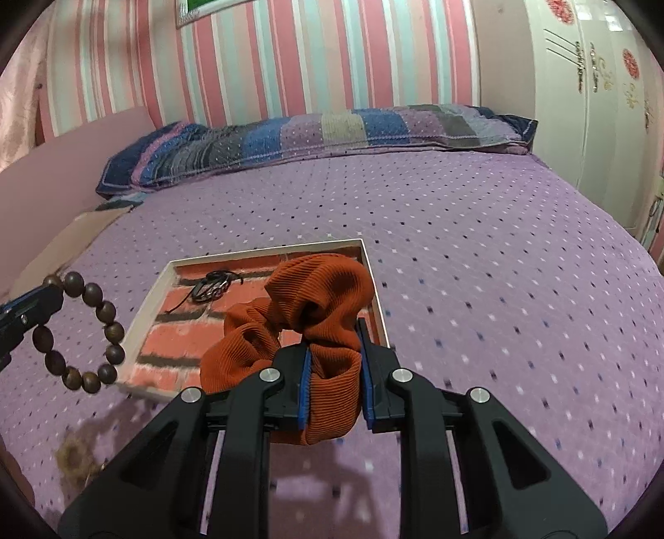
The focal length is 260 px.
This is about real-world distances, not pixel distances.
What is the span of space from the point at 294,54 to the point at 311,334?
1660mm

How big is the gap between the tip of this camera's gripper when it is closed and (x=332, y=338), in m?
0.041

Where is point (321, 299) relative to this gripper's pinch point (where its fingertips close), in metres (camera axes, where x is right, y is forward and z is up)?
(-0.004, -0.040, 0.024)

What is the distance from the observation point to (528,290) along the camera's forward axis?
11.29 inches

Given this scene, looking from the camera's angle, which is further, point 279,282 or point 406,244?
point 406,244

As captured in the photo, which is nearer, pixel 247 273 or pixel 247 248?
pixel 247 273

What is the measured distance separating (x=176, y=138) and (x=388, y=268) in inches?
58.23

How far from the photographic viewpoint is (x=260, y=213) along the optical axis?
22.21 inches

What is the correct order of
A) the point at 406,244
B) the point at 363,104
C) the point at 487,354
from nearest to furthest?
the point at 487,354 < the point at 406,244 < the point at 363,104

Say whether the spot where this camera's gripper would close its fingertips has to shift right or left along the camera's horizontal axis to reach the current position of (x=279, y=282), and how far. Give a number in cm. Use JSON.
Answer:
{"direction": "left", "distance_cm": 2.1}

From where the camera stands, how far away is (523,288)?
0.954 feet

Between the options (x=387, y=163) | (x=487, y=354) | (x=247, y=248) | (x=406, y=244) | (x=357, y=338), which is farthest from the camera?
(x=387, y=163)

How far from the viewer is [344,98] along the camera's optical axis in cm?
131.2

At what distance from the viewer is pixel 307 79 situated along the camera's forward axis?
4.079 ft

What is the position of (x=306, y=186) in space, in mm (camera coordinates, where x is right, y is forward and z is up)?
(-65, 679, 212)

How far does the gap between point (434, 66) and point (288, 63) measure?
88.3 cm

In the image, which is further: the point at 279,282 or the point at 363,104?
the point at 363,104

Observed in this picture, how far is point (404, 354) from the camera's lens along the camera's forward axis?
25.4cm

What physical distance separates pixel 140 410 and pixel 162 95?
198.5 centimetres

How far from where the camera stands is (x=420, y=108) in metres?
1.040

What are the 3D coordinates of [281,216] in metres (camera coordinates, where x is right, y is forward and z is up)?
(-0.104, 0.535, 0.101)

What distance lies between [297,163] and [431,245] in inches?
25.96

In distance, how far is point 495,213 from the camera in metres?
0.457

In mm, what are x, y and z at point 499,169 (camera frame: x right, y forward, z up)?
(565, 682, 315)

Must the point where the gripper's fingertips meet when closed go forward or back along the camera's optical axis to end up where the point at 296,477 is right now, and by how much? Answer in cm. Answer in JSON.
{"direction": "forward", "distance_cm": 2.9}

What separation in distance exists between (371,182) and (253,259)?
16.21 inches

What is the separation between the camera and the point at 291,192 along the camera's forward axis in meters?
0.645
